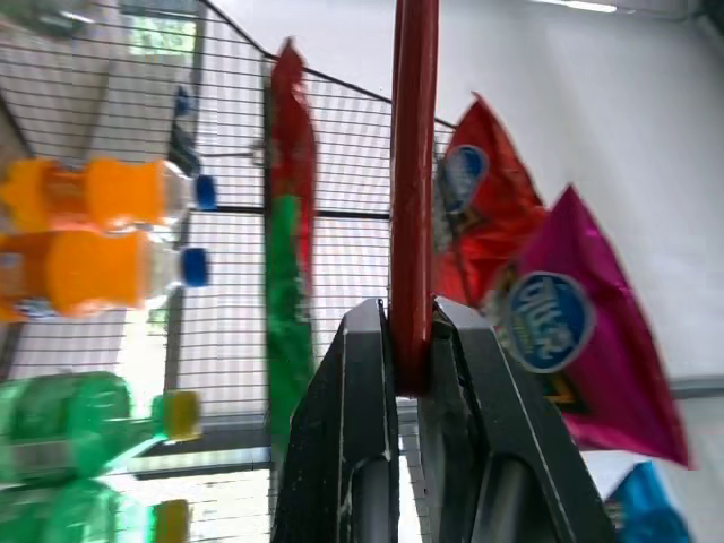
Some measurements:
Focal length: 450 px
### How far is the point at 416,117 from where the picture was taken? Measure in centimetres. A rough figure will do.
~8 cm

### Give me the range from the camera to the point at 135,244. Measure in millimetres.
~312 mm

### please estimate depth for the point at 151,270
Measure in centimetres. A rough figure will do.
~31 cm

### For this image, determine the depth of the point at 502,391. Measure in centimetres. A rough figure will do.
~7 cm

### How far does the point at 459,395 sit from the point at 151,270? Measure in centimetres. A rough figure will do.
~29 cm

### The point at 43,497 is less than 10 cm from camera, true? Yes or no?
no

